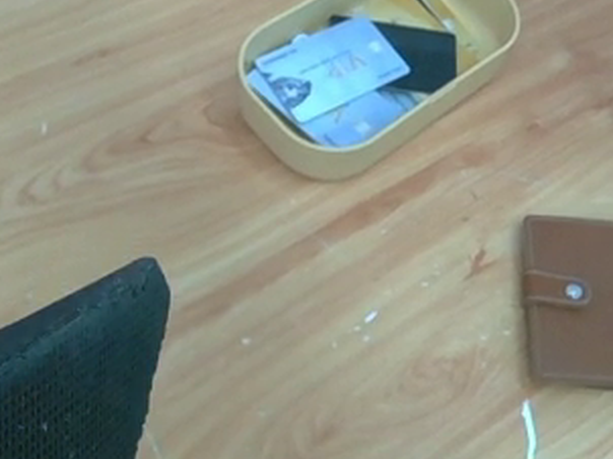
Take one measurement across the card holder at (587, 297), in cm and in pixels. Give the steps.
Actual span: about 10.2 cm
Edges: (592, 220), (592, 386)
Span in the image = 386 - 220 = 166 px
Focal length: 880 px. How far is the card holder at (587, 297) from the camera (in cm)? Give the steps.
Depth = focal length * actual span / span in the image = 880 * 10.2 / 166 = 54.1 cm
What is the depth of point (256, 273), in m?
0.493
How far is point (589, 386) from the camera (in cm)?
49.8
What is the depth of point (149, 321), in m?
0.140
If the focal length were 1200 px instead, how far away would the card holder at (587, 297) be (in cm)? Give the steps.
Depth = focal length * actual span / span in the image = 1200 * 10.2 / 166 = 73.7 cm
